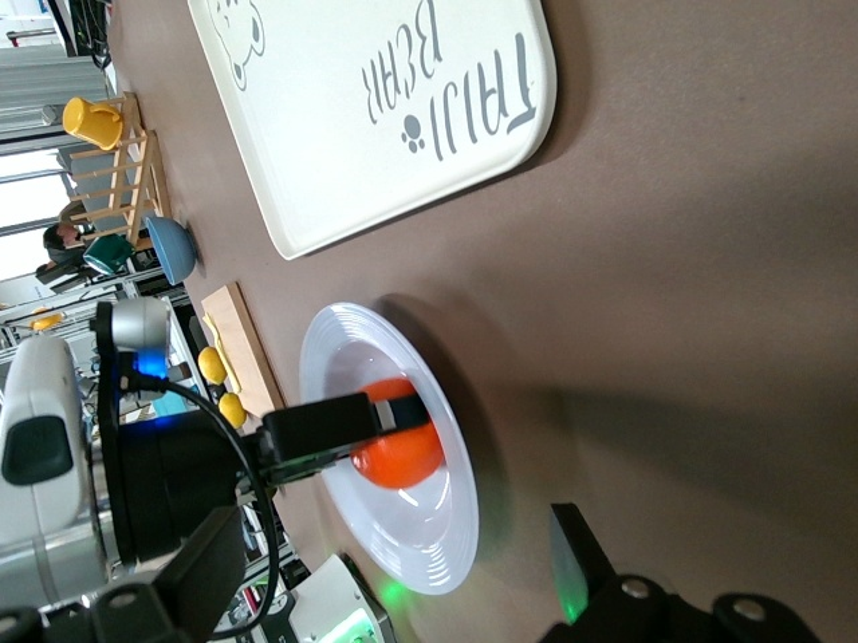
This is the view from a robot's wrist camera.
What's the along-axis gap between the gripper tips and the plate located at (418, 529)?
23.5 centimetres
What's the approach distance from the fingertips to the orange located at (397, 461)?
16.8 centimetres
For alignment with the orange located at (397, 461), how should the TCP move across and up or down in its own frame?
Left: 1.0 centimetres / down: 5.0 centimetres
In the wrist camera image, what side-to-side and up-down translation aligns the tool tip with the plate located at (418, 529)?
Right: 0.2 centimetres / down: 13.3 centimetres
